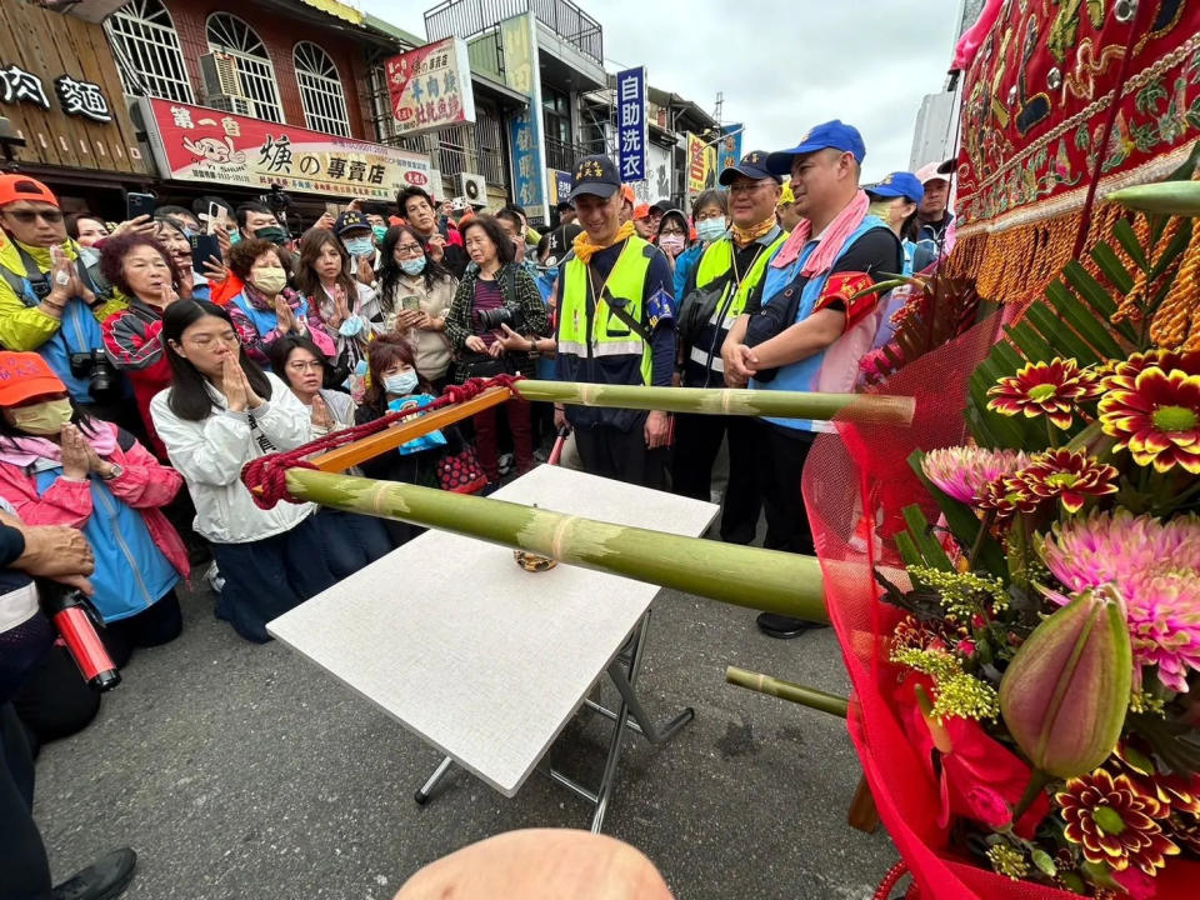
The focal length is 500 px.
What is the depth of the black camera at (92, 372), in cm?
264.6
